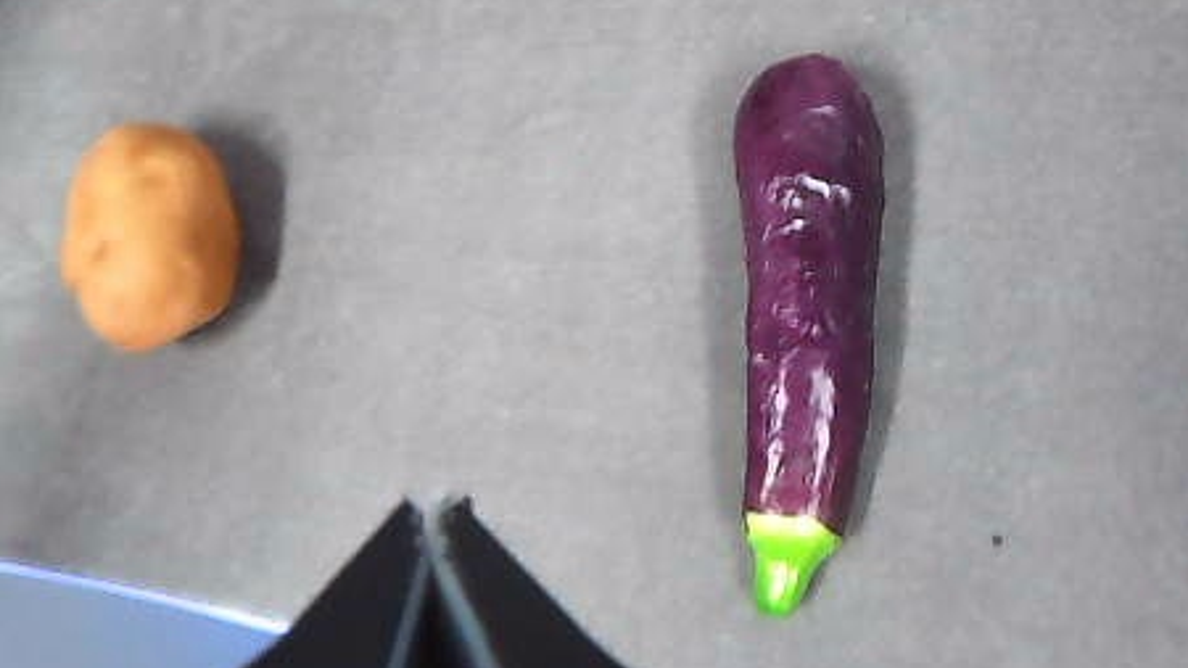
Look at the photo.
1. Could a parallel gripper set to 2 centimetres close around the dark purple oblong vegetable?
no
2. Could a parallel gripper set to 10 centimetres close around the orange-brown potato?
yes
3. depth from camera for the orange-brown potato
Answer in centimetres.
42.5 centimetres
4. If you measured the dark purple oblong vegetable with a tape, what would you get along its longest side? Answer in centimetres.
15.2 centimetres
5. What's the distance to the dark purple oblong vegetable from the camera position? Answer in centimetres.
34.9 centimetres
